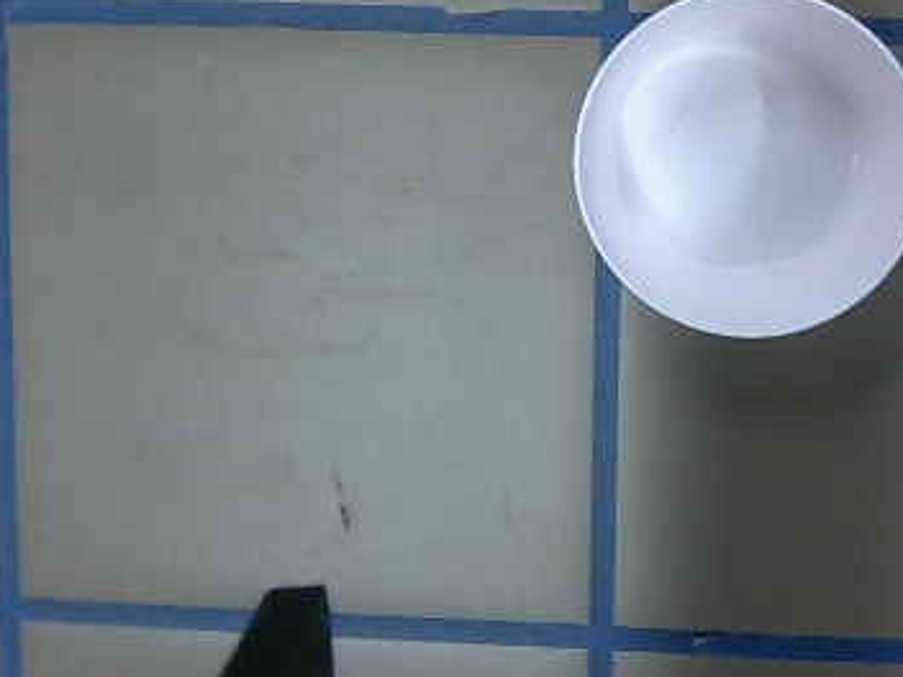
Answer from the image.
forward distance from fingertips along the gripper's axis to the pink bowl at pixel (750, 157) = 29.0 cm
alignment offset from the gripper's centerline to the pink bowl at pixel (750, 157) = right 4.6 cm; up 3.5 cm
